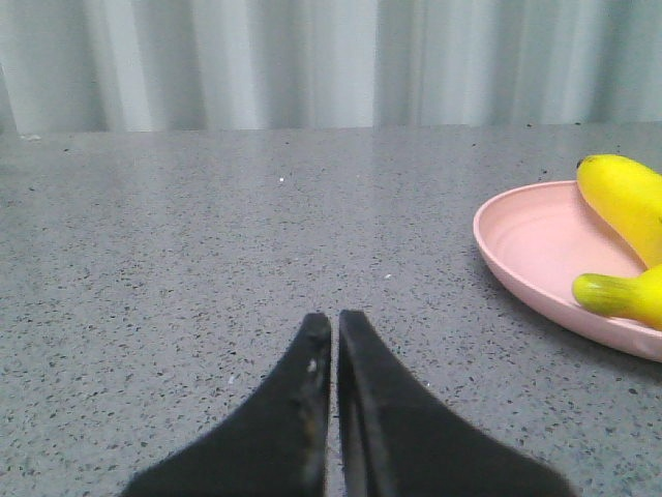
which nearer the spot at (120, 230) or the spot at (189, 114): The spot at (120, 230)
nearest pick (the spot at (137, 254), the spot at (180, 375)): The spot at (180, 375)
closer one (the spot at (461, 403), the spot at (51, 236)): The spot at (461, 403)
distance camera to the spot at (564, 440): 201 mm
